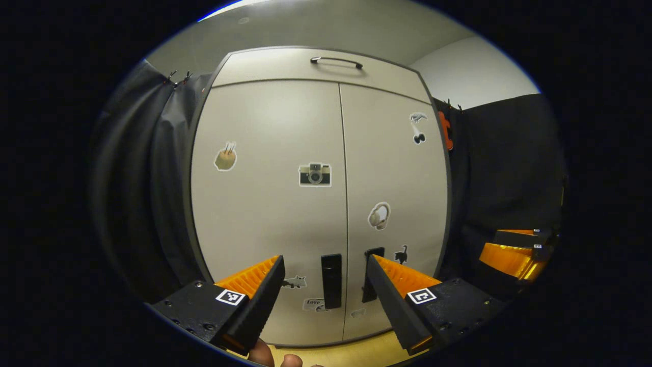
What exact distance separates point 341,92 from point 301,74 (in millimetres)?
94

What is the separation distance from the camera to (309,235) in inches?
9.40

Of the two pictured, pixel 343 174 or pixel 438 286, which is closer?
pixel 438 286

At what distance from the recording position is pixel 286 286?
228mm

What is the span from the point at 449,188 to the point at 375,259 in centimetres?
30.9

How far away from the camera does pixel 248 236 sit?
0.219 meters

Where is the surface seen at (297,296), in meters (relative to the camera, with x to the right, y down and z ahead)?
(-0.052, 0.227, 0.231)

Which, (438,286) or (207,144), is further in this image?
(207,144)

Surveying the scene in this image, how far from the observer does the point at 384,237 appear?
26.8cm

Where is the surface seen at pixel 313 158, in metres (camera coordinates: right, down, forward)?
(-0.018, -0.049, 0.245)

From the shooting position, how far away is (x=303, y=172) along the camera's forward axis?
0.240m

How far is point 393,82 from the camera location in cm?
29.6

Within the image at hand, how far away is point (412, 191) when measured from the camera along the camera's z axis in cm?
28.3

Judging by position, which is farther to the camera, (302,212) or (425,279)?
(302,212)

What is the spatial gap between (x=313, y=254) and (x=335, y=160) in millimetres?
172

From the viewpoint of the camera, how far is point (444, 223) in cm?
30.3

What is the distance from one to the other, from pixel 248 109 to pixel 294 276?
0.326m

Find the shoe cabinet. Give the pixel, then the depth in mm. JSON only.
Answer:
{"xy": [316, 214], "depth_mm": 242}
